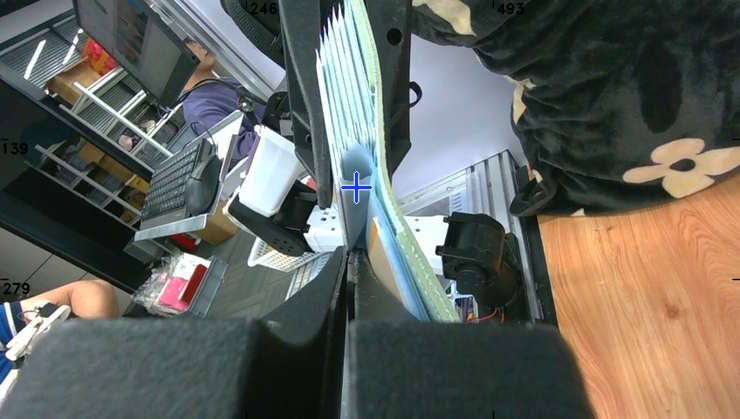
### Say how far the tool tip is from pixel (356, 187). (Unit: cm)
4.4cm

